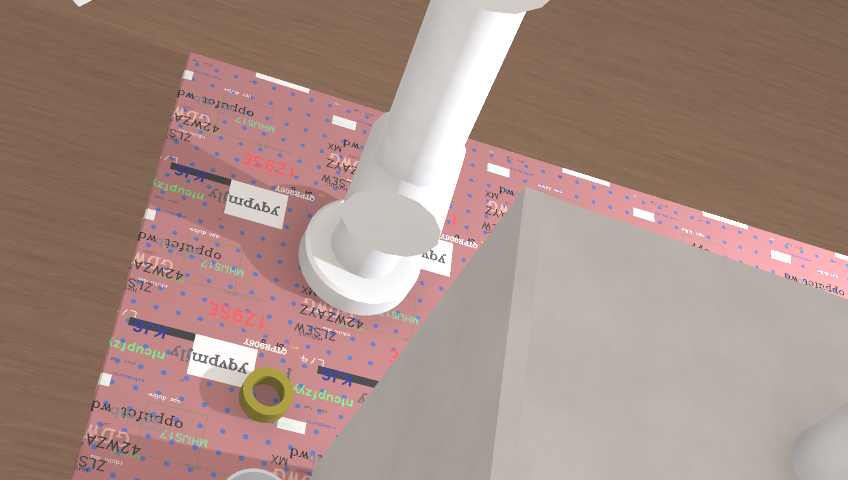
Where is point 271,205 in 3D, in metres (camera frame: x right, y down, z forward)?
(-0.164, -0.037, 1.354)

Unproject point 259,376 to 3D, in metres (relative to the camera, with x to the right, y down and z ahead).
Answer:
(-0.160, 0.133, 1.223)

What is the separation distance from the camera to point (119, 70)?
246.4cm

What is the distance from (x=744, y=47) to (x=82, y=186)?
1715mm

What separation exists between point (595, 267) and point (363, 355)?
0.538m

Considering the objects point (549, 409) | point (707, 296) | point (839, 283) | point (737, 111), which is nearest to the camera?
point (549, 409)

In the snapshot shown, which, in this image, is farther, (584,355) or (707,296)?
(707,296)

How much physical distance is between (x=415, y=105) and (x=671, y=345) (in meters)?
0.387

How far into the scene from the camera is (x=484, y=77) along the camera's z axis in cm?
104.9

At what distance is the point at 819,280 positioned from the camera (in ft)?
5.192

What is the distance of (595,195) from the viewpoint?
1.525 metres

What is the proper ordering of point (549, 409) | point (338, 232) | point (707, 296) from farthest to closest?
point (338, 232) > point (707, 296) > point (549, 409)

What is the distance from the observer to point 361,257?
4.186 feet

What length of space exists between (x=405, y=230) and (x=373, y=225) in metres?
0.032

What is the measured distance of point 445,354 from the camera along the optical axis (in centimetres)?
87.1

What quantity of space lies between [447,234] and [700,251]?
0.600 meters

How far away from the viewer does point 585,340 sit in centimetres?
76.6

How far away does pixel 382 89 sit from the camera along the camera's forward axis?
267.5 centimetres

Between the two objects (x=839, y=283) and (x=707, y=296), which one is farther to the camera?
(x=839, y=283)

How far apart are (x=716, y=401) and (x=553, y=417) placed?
0.380 ft

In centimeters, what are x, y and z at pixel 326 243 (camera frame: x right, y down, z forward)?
(-10.2, 0.4, 131.1)

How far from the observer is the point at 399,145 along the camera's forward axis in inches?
44.65
